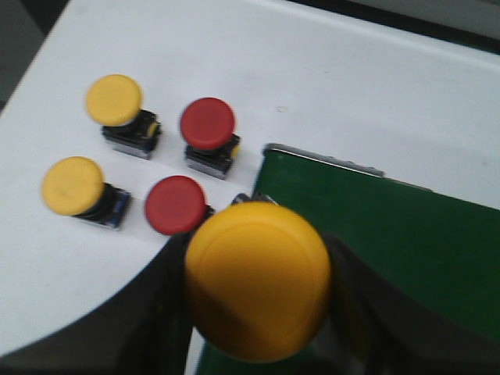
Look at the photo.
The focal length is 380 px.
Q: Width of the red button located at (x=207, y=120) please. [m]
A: 0.036 metres
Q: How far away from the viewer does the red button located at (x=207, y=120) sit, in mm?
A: 255 millimetres
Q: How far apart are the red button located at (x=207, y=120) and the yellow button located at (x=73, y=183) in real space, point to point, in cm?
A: 9.2 centimetres
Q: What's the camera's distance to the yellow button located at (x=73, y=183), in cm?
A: 23.9 centimetres
